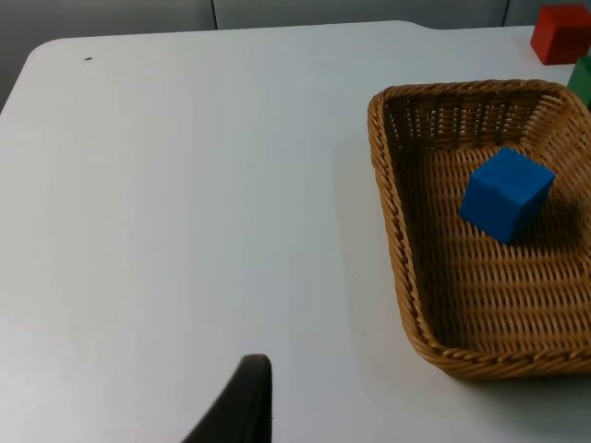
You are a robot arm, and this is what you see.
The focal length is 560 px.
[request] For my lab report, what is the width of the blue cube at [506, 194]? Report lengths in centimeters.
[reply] 6.6 cm
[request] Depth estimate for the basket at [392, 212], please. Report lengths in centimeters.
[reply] 44.8 cm
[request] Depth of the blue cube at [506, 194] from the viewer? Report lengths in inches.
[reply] 18.0 in
